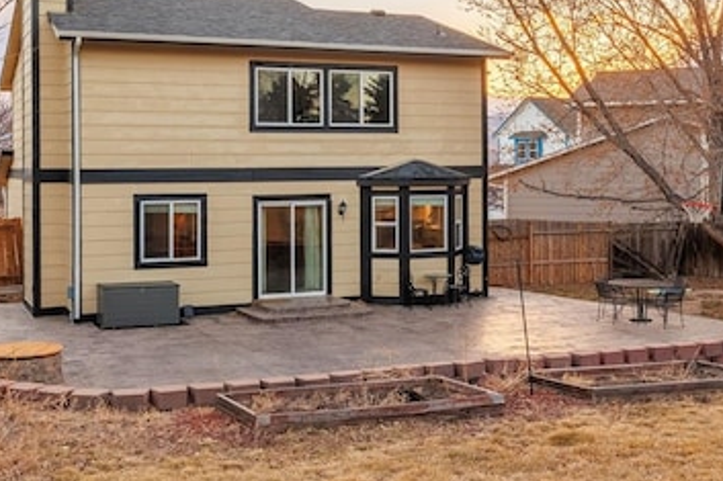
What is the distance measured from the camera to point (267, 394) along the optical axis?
28.3 ft

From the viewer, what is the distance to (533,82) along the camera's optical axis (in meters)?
17.8

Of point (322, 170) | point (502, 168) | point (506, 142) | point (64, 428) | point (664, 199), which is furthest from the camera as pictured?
point (506, 142)

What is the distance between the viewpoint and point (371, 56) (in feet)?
53.1

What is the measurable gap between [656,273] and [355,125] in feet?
29.8

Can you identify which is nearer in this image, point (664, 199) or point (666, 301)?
point (666, 301)

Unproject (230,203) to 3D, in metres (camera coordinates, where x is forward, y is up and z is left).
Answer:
(15.44, 0.64, 2.24)

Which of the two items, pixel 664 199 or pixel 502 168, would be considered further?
pixel 502 168

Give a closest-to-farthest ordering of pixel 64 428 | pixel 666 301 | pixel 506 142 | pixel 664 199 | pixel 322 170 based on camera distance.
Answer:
pixel 64 428 → pixel 666 301 → pixel 322 170 → pixel 664 199 → pixel 506 142

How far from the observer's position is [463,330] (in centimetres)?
1343

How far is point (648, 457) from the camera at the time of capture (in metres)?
6.84

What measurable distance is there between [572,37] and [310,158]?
562 centimetres

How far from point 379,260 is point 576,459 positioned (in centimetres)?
966

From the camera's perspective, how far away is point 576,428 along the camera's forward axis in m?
7.76

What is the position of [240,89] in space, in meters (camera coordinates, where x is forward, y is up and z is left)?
(15.44, 2.62, 2.09)

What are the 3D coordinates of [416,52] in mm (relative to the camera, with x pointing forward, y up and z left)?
(16294, 3433, -1007)

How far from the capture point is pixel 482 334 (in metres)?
13.0

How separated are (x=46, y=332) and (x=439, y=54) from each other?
8364mm

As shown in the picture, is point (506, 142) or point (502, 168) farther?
point (506, 142)

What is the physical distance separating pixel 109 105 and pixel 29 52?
177cm

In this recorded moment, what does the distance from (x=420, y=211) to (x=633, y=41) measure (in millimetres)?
5269

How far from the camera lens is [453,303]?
16285 mm

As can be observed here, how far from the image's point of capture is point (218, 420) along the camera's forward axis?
8.13 meters
